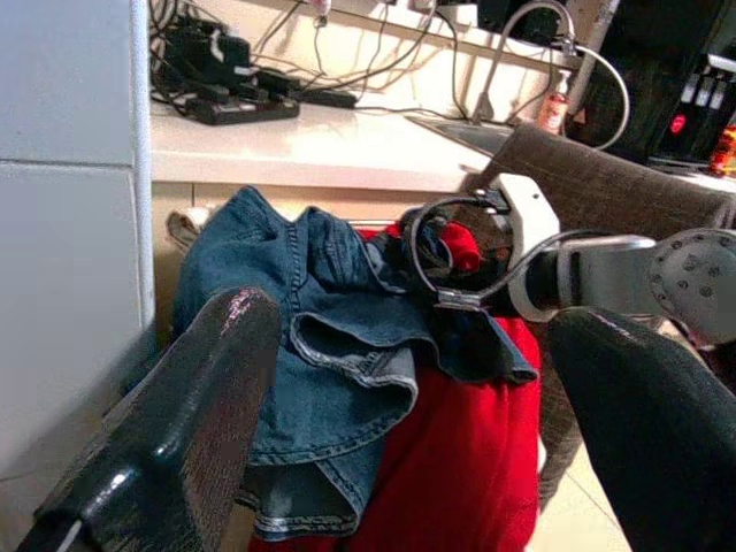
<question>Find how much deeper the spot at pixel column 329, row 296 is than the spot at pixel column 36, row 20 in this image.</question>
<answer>by 127 mm</answer>
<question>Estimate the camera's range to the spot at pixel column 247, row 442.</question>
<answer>I'd estimate 84 mm.</answer>
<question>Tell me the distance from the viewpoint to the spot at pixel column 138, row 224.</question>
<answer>Around 326 mm.</answer>
